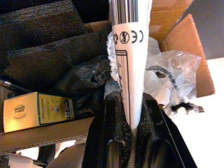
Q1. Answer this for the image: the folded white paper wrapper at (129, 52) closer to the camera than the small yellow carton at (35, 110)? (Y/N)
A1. Y

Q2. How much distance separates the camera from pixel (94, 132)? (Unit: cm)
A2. approx. 6.1 cm

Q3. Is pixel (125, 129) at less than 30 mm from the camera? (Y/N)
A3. N

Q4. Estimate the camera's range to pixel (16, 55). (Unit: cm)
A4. approx. 24.1 cm

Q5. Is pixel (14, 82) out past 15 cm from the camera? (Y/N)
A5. Y

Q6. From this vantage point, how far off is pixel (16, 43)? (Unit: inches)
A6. approx. 10.2 in

